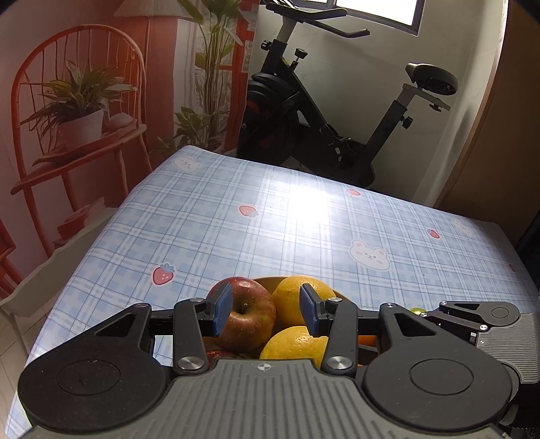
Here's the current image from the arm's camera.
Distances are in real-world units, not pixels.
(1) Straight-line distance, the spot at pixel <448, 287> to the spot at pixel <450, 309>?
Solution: 18.2 cm
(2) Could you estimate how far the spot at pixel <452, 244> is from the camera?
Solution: 39.1 cm
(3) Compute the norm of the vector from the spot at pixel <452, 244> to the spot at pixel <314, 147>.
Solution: 79.6 cm
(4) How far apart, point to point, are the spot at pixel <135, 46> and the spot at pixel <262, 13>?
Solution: 94.9 cm
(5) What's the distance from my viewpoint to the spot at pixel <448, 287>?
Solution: 30.9 cm
